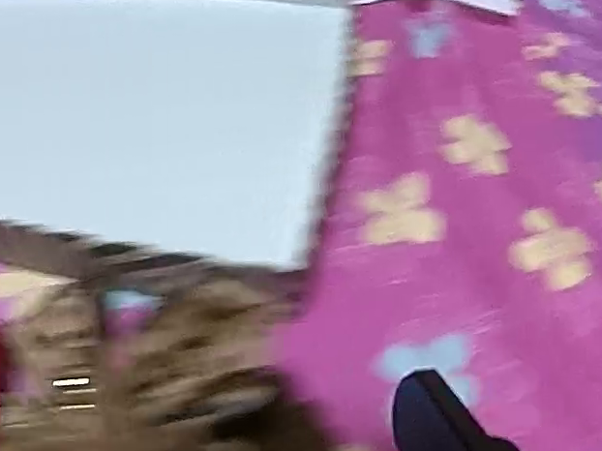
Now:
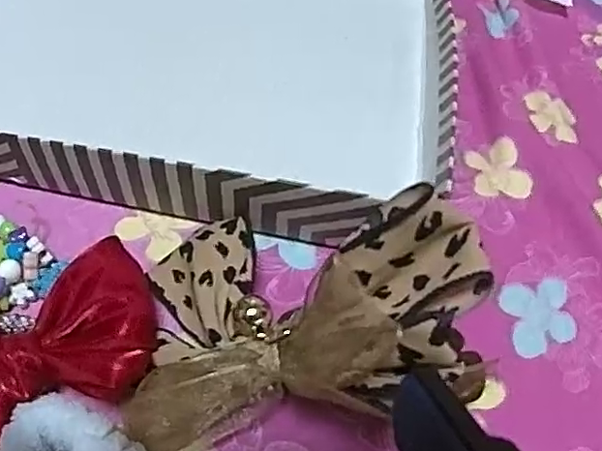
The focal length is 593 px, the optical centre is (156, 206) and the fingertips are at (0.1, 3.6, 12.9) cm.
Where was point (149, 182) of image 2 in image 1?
[15, 242]
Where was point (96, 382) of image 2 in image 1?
out of view
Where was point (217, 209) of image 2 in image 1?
[78, 267]
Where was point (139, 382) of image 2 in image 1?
out of view
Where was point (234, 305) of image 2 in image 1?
[66, 374]
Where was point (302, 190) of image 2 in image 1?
[145, 251]
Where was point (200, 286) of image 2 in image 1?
[46, 349]
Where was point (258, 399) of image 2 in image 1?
out of view
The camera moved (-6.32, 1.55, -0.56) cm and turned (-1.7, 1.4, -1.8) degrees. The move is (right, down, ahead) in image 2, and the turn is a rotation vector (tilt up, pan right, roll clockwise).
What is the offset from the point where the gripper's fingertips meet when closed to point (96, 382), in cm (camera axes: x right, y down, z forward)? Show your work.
In image 1: out of view, so can't triangulate
Depth: about 18.2 cm
Right of the camera: about -1.9 cm
Down from the camera: about 5.6 cm
Offset = (right, down, depth) - fingertips = (-1.9, 5.6, 18.2) - (0.1, 3.6, 12.9) = (-2.0, 2.0, 5.3) cm
Between the fingers? no
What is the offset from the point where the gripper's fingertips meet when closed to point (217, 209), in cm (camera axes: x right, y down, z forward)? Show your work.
In image 1: (78, 267)
Lens distortion: small
With the camera's turn undone = (78, 267) rotated by (1.7, -1.4, 1.8) degrees = (62, 247)
Disparity in x = 62 - 217 = -155 px
Pixels from centre = 62 - 156 = -94 px
Depth = (focal length * move right - pixels from centre * move ahead) / disparity = (593 * (-6.32) - (-94) * (-0.56)) / (-155) = (-3747.76 - 52.64) / (-155) = -3800.4 / (-155) = 24.5 cm
Right of the camera = (x - centre x) * depth / focal length = (217 - 156) * 24.5 / 593 = 2.5 cm
Down from the camera = (y - centre y) * depth / focal length = (209 - 206) * 24.5 / 593 = 0.1 cm
Offset = (right, down, depth) - fingertips = (2.5, 0.1, 24.5) - (0.1, 3.6, 12.9) = (2.4, -3.5, 11.6) cm
Between the fingers? no
